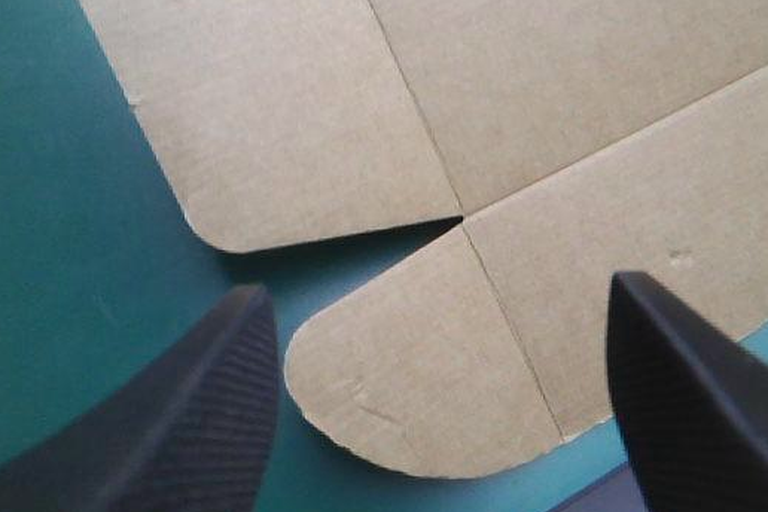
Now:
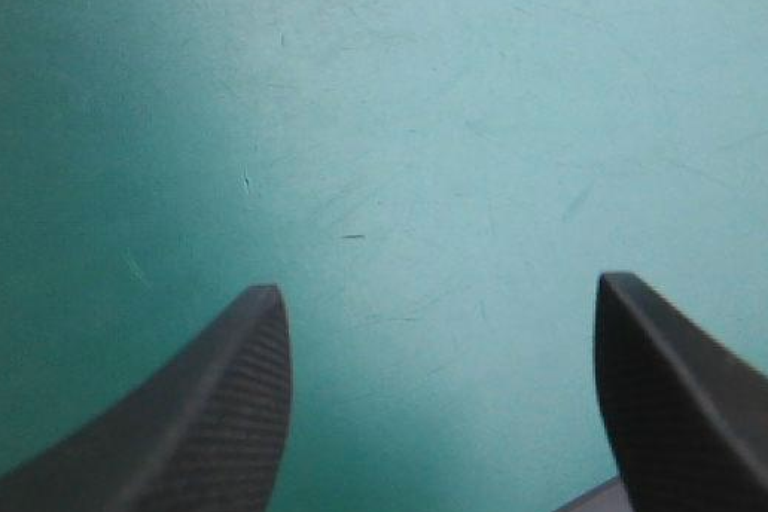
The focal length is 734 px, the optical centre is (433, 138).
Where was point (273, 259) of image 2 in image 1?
hidden
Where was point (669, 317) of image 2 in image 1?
on the gripper
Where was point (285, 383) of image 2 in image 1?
on the gripper
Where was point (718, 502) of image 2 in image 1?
on the gripper
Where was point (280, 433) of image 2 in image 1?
on the gripper
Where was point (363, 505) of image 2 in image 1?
out of view
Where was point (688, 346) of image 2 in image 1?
on the gripper
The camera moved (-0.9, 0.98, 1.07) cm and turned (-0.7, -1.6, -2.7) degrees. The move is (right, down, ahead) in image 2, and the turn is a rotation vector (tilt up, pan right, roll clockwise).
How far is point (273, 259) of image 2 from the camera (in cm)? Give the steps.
In image 1: hidden, so can't triangulate
Estimated depth ≈ 29.8 cm
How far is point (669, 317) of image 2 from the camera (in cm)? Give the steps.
In image 1: it moves with the camera, so can't triangulate
Estimated depth ≈ 9.9 cm
